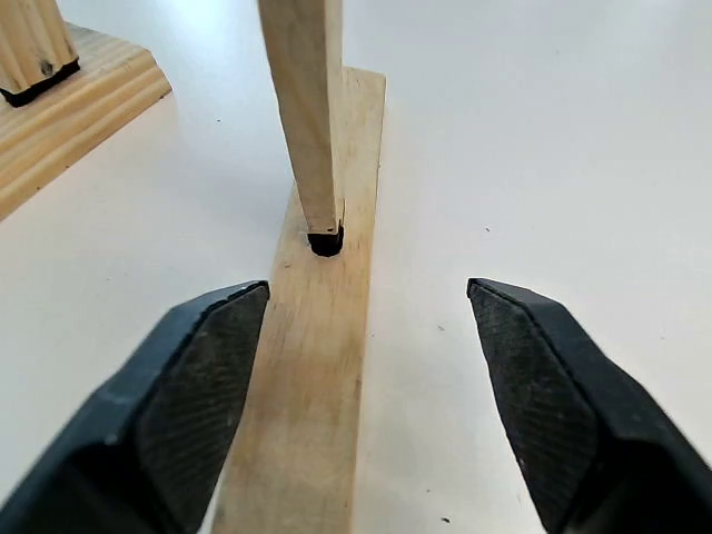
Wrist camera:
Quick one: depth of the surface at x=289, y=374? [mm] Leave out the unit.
104

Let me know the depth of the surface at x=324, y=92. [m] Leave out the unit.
0.069

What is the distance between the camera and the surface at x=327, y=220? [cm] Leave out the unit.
10.6

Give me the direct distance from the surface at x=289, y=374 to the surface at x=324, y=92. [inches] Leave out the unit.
3.1

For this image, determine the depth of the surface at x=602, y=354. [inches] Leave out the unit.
2.3

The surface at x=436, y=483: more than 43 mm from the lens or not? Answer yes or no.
Yes.

